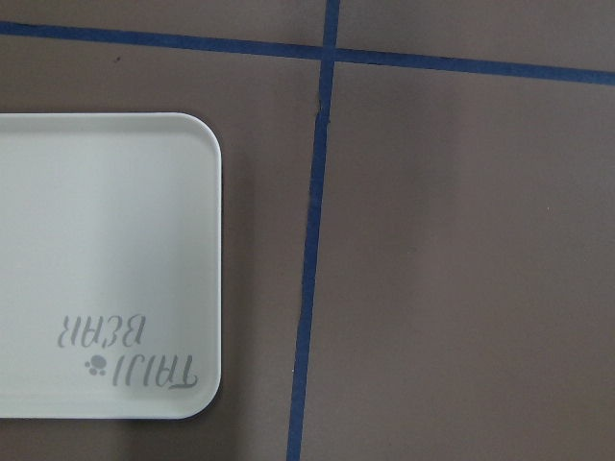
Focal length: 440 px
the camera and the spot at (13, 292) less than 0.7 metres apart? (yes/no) yes
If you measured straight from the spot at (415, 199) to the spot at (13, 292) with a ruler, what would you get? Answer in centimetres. The vector from the spot at (415, 199) to the spot at (13, 292) has a length of 31.4 centimetres.
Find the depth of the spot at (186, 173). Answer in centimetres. Relative to the camera, the spot at (186, 173) sits at a depth of 33.8 centimetres.
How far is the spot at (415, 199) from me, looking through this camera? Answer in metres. From the lens, the spot at (415, 199) is about 0.342 metres away.
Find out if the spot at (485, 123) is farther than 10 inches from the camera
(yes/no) yes
